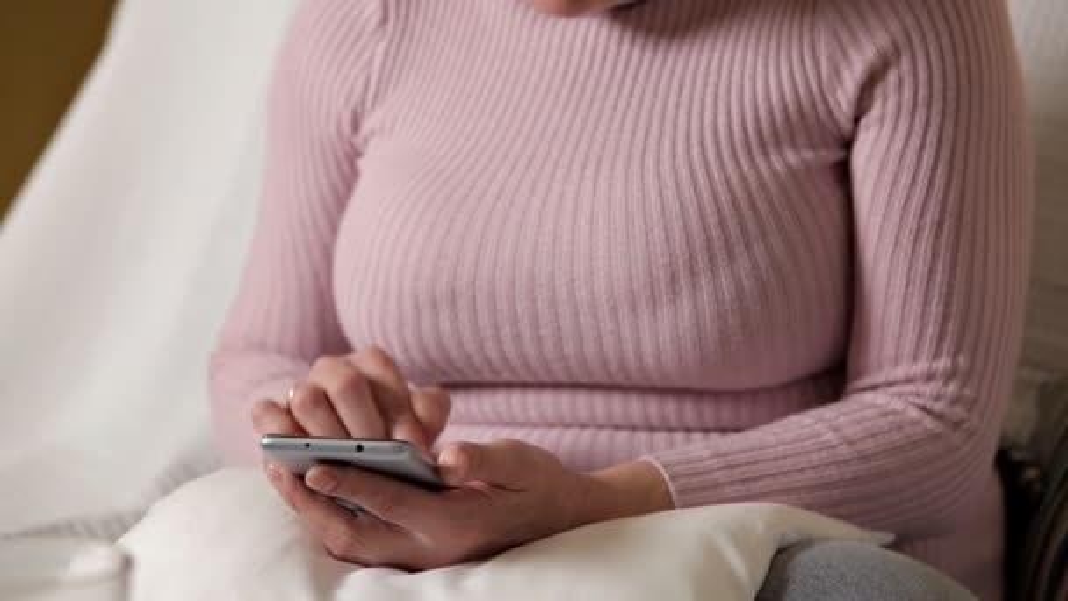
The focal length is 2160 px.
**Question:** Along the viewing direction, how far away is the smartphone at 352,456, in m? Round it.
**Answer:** 0.93 m

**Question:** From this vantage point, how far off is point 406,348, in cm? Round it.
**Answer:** 116 cm

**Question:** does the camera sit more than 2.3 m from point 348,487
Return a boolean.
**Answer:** false

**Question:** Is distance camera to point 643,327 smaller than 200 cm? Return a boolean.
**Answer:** true

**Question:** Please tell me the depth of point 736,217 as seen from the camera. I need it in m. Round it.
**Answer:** 1.09 m

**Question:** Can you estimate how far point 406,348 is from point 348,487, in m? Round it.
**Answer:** 0.23 m

